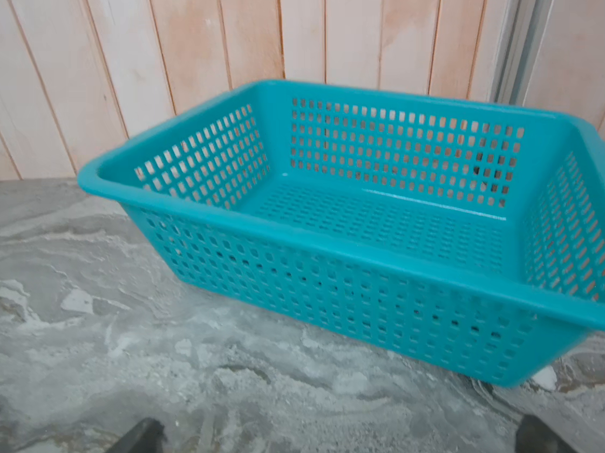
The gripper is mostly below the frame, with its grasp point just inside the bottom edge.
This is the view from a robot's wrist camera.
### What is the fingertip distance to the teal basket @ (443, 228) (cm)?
30.1cm

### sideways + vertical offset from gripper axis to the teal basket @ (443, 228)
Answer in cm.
11.2cm right / 7.8cm down

